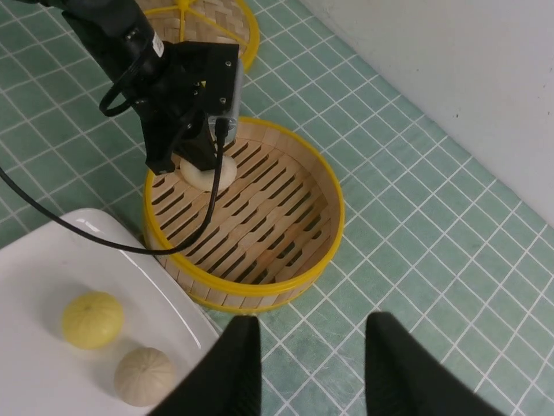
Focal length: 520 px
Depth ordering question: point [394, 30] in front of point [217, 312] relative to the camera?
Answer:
No.
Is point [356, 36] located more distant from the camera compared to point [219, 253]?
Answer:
Yes.
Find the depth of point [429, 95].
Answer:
786 mm.
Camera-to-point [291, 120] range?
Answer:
734 mm.
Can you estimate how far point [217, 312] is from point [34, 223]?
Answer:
217 mm.
